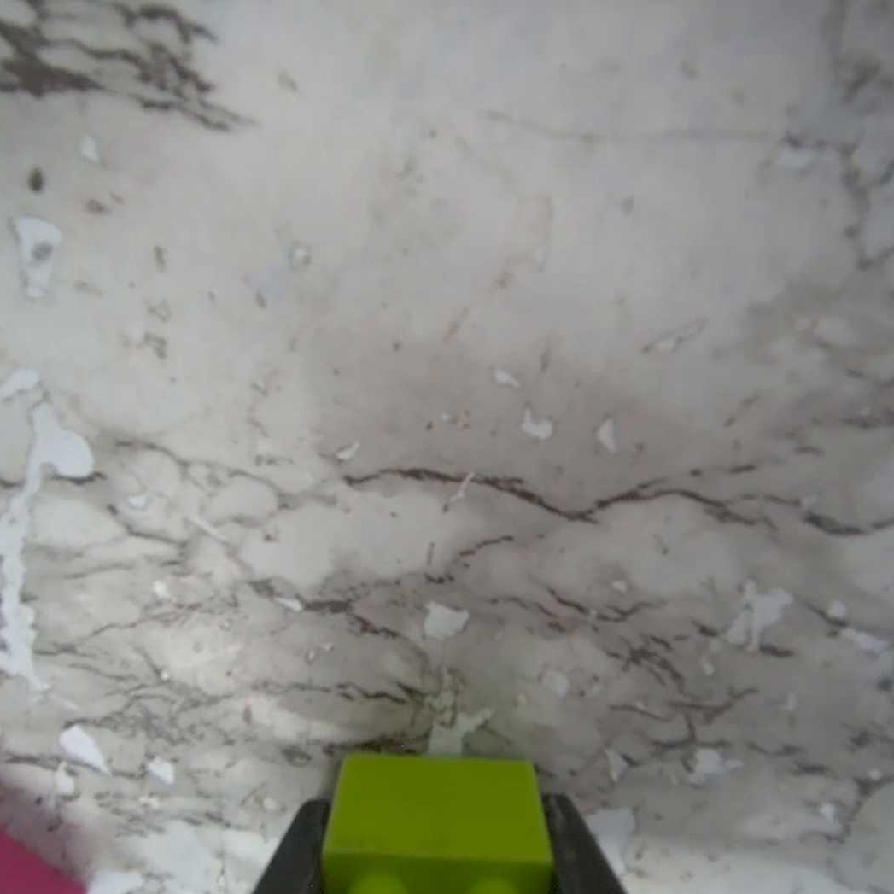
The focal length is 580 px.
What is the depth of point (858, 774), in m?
0.095
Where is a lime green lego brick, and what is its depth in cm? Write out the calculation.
Location: (435, 834)
Edges: (326, 889), (549, 889)
Span in pixels = 549 - 326 = 223 px
Physical span ~ 2.9 cm
Distance from the camera = focal length * physical span / span in pixels = 580 * 2.9 / 223 = 7.5 cm
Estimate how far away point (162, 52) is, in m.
0.072
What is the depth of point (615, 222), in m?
0.075
